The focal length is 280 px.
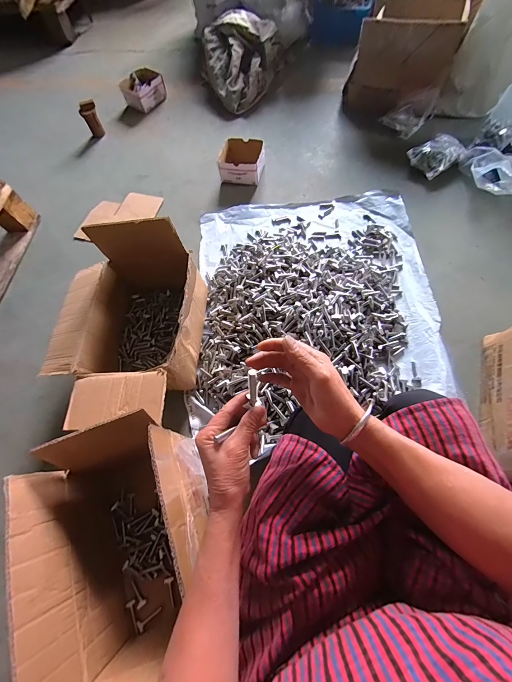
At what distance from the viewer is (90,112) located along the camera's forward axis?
1.220 m

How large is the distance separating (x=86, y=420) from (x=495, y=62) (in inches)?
67.47

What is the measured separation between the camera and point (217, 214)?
103.8 cm

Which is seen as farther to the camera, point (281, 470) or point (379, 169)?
point (379, 169)

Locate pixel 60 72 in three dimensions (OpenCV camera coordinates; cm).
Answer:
(-110.4, -151.4, 160.1)

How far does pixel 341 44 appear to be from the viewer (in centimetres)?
144.8

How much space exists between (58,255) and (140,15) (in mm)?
1812

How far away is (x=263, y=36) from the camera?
4.098 feet

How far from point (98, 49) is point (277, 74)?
44.55 inches

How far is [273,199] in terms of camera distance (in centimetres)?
106.6

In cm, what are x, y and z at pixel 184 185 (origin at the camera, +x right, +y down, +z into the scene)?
(-28.2, -61.4, 112.1)

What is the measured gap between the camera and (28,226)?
1063 mm

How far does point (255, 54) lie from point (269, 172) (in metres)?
0.649

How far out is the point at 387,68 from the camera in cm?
106.8

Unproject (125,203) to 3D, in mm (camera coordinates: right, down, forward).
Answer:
(-498, -523, 1081)

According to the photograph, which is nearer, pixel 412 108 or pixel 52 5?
pixel 412 108

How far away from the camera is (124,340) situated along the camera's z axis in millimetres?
811

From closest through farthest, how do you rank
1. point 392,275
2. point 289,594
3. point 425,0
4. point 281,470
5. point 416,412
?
1. point 289,594
2. point 416,412
3. point 281,470
4. point 392,275
5. point 425,0

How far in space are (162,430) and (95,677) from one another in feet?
1.268

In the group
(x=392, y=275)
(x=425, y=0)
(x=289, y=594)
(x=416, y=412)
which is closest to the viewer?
(x=289, y=594)

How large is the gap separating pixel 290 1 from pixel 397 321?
1580 millimetres

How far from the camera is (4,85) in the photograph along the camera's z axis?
157.9cm

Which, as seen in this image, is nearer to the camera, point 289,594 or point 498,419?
point 289,594
